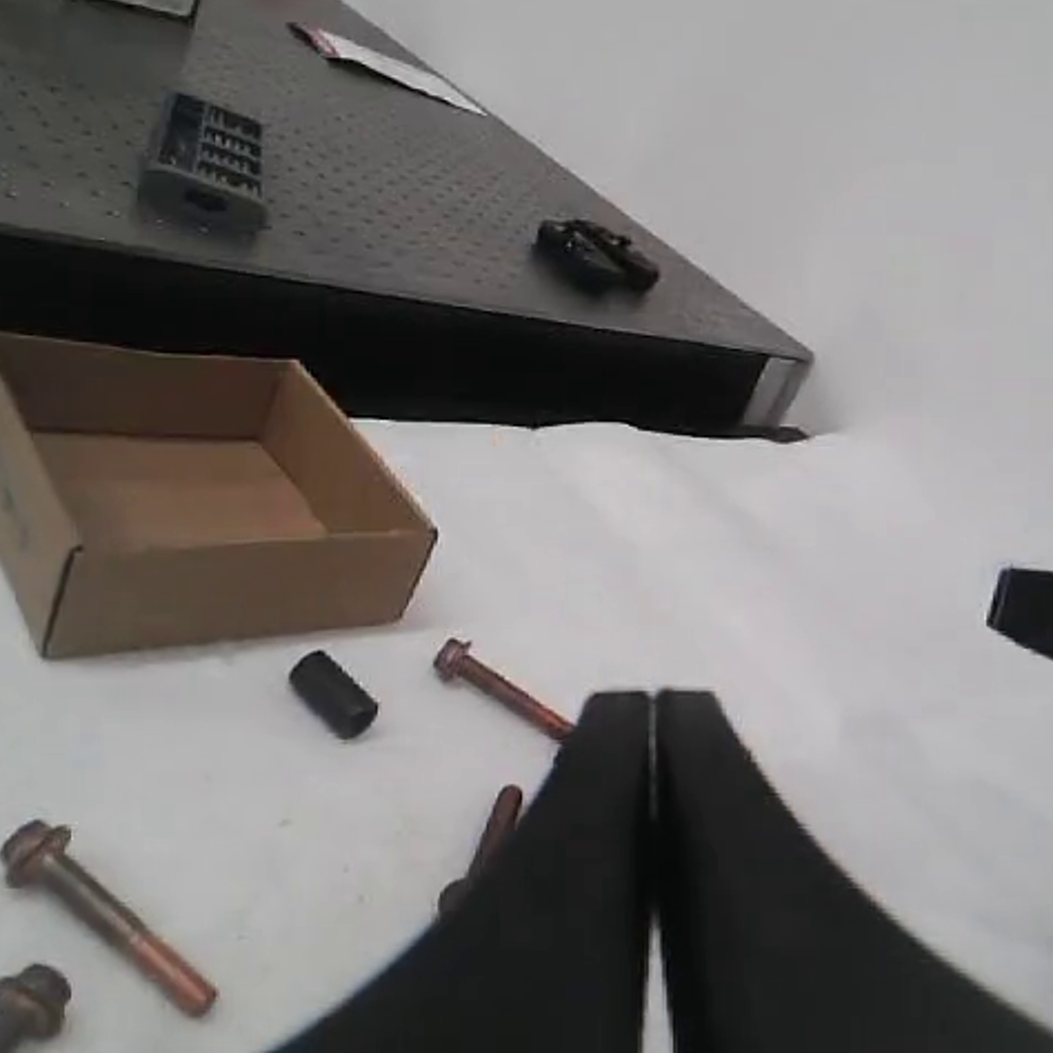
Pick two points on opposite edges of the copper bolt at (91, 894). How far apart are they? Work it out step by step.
Actual size ≈ 6.4 cm
Endpoints: (12, 836), (197, 971)
Size in the image = √((197 − 12)² + (971 − 836)²) = 229 px
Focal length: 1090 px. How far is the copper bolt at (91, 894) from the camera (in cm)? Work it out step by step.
Depth = focal length × actual size ÷ size in the image = 1090 × 6.4 ÷ 229 = 30.5 cm
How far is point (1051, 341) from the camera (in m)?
0.876
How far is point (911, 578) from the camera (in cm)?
79.8
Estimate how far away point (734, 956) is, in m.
0.069
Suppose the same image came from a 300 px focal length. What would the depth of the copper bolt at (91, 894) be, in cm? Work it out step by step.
Depth = focal length × actual size ÷ size in the image = 300 × 6.4 ÷ 229 = 8.4 cm
